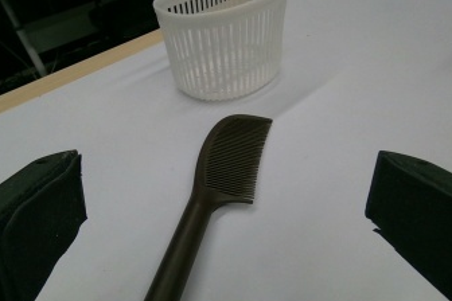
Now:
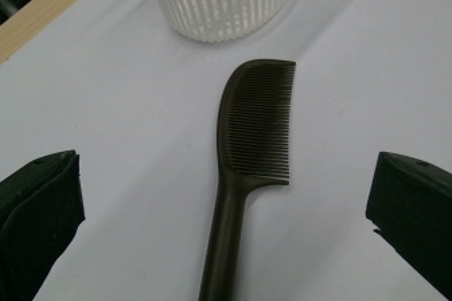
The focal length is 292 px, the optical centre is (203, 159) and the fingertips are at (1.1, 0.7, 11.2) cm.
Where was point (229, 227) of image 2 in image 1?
[192, 231]
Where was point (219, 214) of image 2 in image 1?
[186, 218]
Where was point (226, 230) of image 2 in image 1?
[189, 232]
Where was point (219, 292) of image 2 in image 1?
[170, 289]
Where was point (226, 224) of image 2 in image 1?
[190, 227]
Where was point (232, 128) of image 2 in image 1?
[211, 157]
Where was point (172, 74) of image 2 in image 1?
[170, 119]
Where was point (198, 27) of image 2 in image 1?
[198, 90]
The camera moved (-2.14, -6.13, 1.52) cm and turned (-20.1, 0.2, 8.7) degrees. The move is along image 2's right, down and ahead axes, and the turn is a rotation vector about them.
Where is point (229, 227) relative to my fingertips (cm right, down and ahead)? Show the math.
In image 1: (192, 231)
Lens distortion: small
With the camera's turn undone = (192, 231) rotated by (20.1, -0.2, -8.7) degrees = (194, 128)
Parallax in y = 128 − 227 = -99 px
Pixels from centre = 128 − 159 = -31 px
Depth = (focal length × move down − pixels from centre × move ahead) / parallax = (292 × (-6.13) − (-31) × 1.52) / (-99) = (-1789.96 − (-47.12)) / (-99) = -1742.84 / (-99) = 17.6 cm
Right of the camera = (x − centre x) × depth / focal length = (229 − 203) × 17.6 / 292 = 1.6 cm
Down from the camera = (y − centre y) × depth / focal length = (227 − 159) × 17.6 / 292 = 4.1 cm
From the fingertips = (right, down, depth) − fingertips = (1.6, 4.1, 17.6) − (1.1, 0.7, 11.2) = (0.5, 3.4, 6.4) cm
Between the fingers? no
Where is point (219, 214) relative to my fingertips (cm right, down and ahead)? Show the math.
In image 1: (186, 218)
Lens distortion: small
With the camera's turn undone = (186, 218) rotated by (20.1, -0.2, -8.7) degrees = (186, 117)
Parallax in y = 117 − 214 = -97 px
Pixels from centre = 117 − 159 = -42 px
Depth = (focal length × move down − pixels from centre × move ahead) / parallax = (292 × (-6.13) − (-42) × 1.52) / (-97) = (-1789.96 − (-63.84)) / (-97) = -1726.12 / (-97) = 17.8 cm
Right of the camera = (x − centre x) × depth / focal length = (219 − 203) × 17.8 / 292 = 1.0 cm
Down from the camera = (y − centre y) × depth / focal length = (214 − 159) × 17.8 / 292 = 3.4 cm
From the fingertips = (right, down, depth) − fingertips = (1.0, 3.4, 17.8) − (1.1, 0.7, 11.2) = (-0.1, 2.7, 6.6) cm
Between the fingers? no
